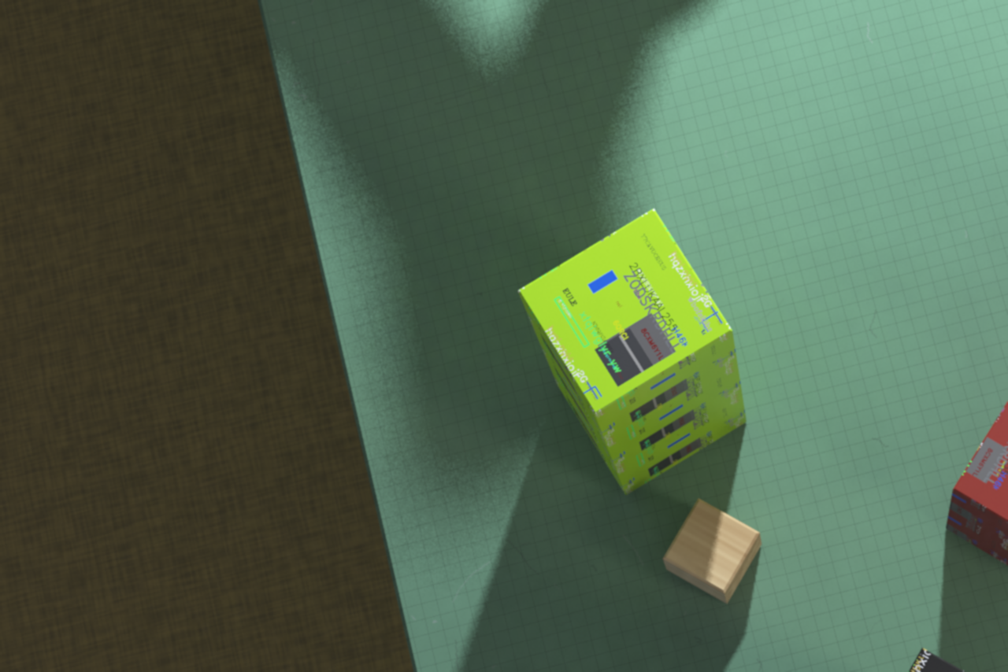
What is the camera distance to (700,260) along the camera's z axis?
5.098 feet

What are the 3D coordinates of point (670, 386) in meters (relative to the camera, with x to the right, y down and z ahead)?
(0.077, 0.024, 1.371)

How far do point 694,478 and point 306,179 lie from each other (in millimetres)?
266

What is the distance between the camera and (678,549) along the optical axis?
1.48 metres

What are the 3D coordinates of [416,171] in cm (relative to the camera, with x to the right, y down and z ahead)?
(-4.7, -8.8, 158.3)

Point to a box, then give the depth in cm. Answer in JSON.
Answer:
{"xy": [638, 350], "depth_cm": 134.4}

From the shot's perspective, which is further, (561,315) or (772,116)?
(772,116)

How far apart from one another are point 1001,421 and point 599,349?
0.21m

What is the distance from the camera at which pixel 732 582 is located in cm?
148.4

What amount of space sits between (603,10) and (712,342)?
31.1cm

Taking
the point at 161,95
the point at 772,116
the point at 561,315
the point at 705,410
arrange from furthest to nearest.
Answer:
the point at 161,95
the point at 772,116
the point at 705,410
the point at 561,315

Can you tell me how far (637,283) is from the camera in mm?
1351

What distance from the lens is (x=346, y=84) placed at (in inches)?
62.98

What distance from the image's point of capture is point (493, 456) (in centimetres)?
154.1

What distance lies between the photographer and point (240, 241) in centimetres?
226.0

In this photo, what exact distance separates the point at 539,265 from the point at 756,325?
11.9 centimetres

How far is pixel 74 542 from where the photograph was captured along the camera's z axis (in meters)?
2.22

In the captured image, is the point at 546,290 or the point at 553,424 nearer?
the point at 546,290
